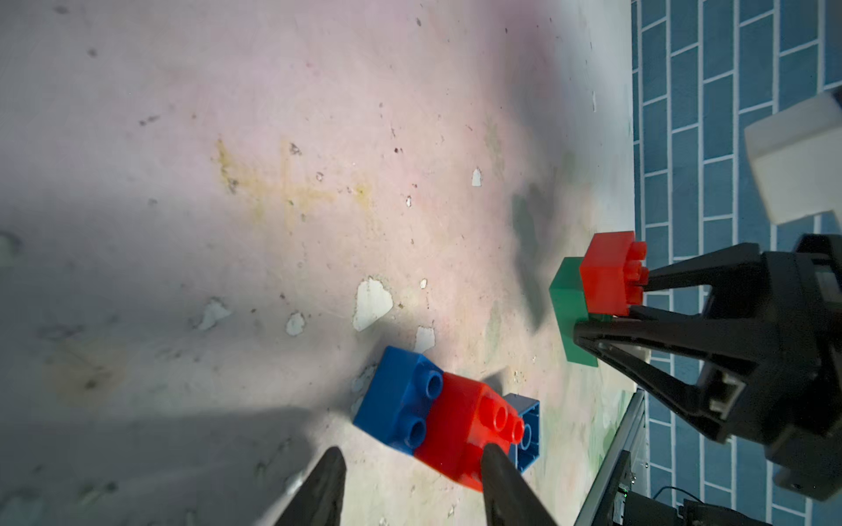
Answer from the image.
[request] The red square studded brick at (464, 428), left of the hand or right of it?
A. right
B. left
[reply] A.
